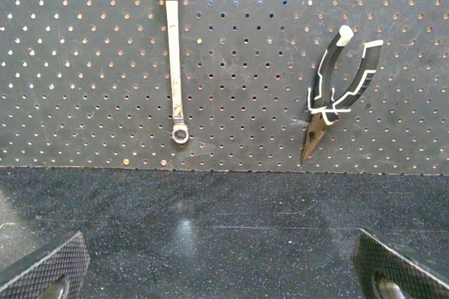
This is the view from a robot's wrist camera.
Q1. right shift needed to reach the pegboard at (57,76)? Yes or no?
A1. no

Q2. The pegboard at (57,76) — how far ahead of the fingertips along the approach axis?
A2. approx. 9.9 in

